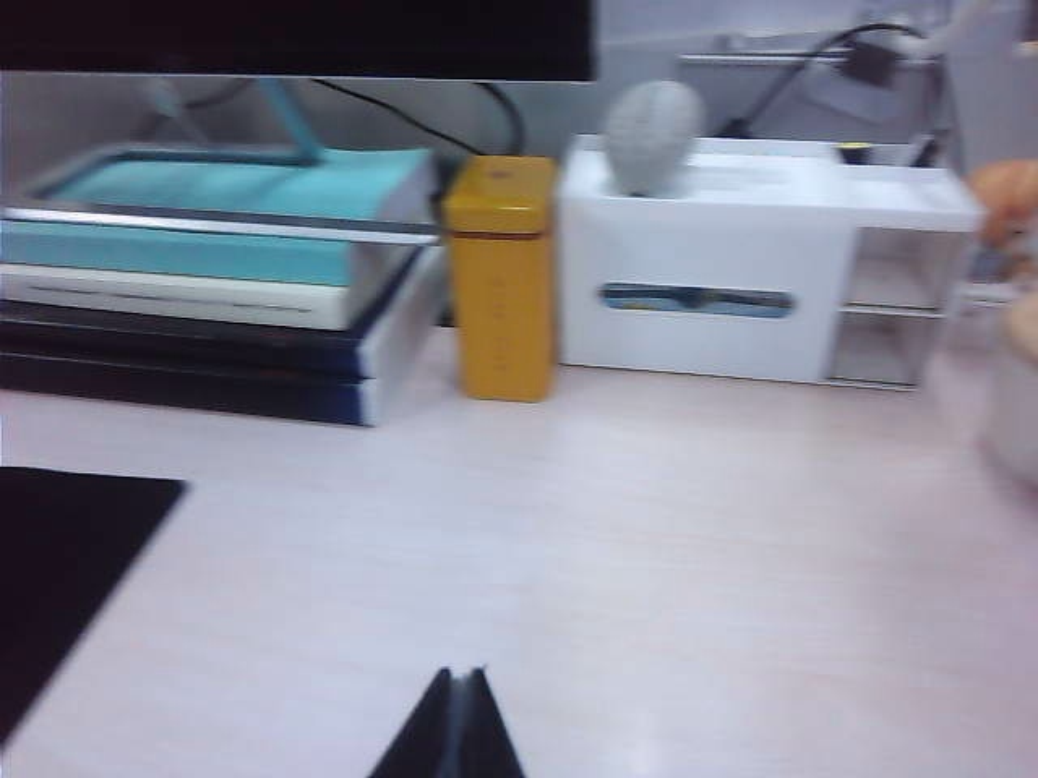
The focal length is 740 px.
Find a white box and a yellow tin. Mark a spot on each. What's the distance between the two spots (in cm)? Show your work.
White box: pixel (763, 268), depth ≈ 44.3 cm
Yellow tin: pixel (498, 276), depth ≈ 42.9 cm
Difference across the image ≈ 15.8 cm
Depth difference = 44.3 - 42.9 = 1.4 cm
Total distance = sqrt(difference across the image^2 + depth difference^2) = sqrt(15.8^2 + 1.4^2) = 15.9 cm
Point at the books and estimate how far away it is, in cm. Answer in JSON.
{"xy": [193, 276], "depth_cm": 47.7}
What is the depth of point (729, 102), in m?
0.554
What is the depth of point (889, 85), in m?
0.528
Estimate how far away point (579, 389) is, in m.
0.487
